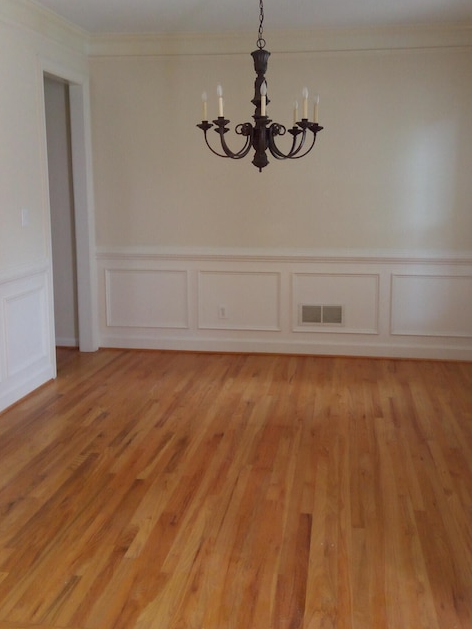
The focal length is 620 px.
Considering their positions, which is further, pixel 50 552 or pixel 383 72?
pixel 383 72

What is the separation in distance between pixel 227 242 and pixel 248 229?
0.73 feet

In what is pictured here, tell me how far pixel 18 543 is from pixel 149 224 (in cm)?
336

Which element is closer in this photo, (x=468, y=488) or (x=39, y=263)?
(x=468, y=488)

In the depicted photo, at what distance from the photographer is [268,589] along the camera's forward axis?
245 cm

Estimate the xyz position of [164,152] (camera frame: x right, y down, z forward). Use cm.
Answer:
(-63, -144, 545)

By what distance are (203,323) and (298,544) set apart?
3.18 meters

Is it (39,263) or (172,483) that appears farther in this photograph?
(39,263)

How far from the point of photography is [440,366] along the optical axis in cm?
525

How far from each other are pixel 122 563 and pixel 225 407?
186 centimetres

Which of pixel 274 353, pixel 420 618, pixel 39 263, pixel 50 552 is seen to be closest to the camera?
pixel 420 618

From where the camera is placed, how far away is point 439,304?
5.31 metres

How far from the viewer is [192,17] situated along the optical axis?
15.3 feet

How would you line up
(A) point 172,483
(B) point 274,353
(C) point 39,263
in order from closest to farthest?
(A) point 172,483, (C) point 39,263, (B) point 274,353

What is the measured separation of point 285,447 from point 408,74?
3.28m

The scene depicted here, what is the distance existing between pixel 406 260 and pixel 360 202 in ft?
2.09

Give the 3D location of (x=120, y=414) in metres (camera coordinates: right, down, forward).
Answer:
(-0.78, 0.68, 4.30)

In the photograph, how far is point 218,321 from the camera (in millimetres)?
5701

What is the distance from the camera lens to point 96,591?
96.9 inches

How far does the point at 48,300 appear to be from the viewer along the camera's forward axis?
16.1 feet

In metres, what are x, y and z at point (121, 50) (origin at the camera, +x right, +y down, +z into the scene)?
(-1.00, -2.31, 5.33)

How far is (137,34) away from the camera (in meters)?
5.22

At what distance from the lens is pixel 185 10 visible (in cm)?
447
